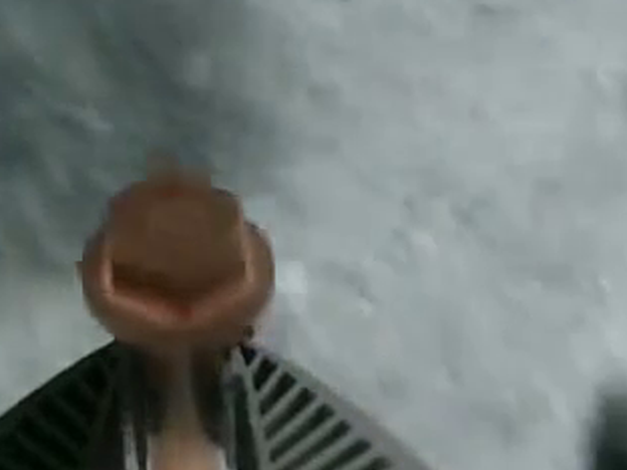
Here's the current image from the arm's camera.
**If I'm looking through this camera, how far away is the point at (412,412)?**
16.1 cm

**Which of these two is further from the camera: the point at (344,223), the point at (187,209)?**
The point at (344,223)

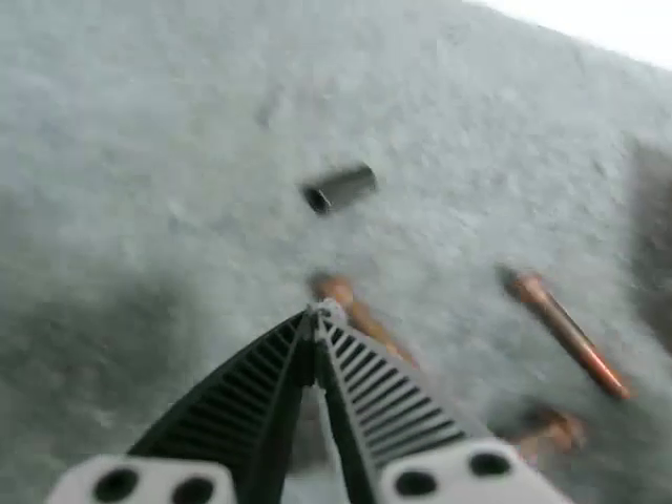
**If I'm looking through this camera, how far away is the point at (189,480)?**
7.2 cm

**Which of these two is further from the camera: the point at (383,382), the point at (96,81)?**
The point at (96,81)

